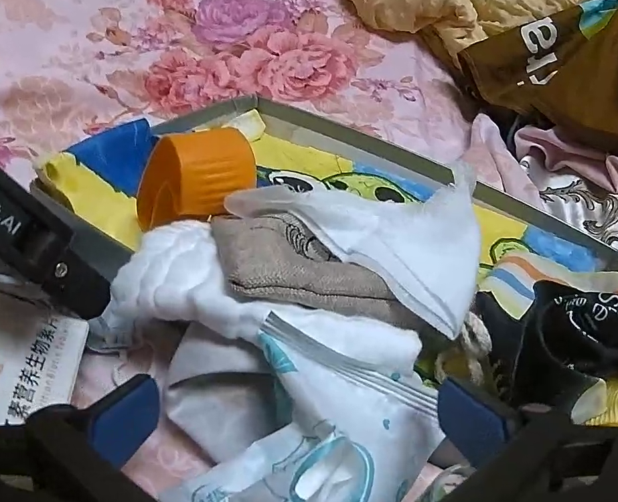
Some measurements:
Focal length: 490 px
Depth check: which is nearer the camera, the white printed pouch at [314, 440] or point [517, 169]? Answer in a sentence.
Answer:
Of the white printed pouch at [314, 440] and point [517, 169], the camera is closer to the white printed pouch at [314, 440].
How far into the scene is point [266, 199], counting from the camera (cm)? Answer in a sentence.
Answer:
Judging by eye, point [266, 199] is 21.9 cm from the camera.
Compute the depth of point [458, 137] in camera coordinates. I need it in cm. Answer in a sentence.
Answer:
Measured from the camera, point [458, 137] is 53.9 cm away.
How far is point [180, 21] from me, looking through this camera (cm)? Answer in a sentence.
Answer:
Seen from the camera, point [180, 21] lies at a depth of 57.1 cm.
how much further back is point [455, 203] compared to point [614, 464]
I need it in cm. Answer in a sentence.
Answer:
The distance from the camera to point [455, 203] exceeds that to point [614, 464] by 16.3 cm.
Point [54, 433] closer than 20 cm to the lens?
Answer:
yes
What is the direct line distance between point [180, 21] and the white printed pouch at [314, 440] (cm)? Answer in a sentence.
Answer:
Point [180, 21] and the white printed pouch at [314, 440] are 57.7 cm apart.
